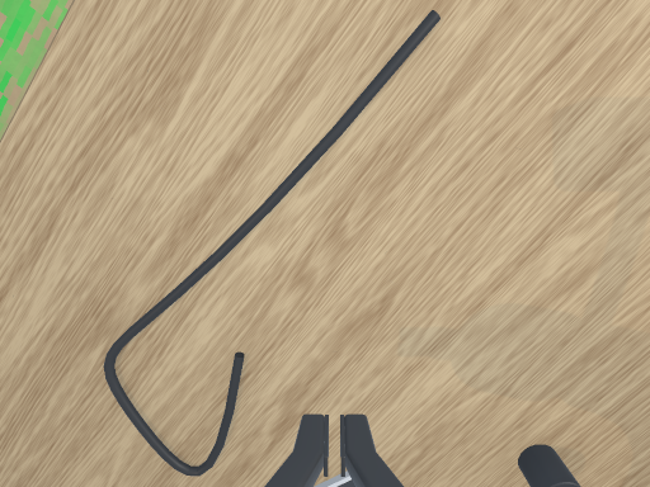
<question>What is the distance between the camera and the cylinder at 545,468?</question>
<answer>9.6 inches</answer>
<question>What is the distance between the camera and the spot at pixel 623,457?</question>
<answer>10.4 inches</answer>
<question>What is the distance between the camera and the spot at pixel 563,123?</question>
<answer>7.9 inches</answer>
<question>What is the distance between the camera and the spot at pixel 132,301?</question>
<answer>9.0 inches</answer>
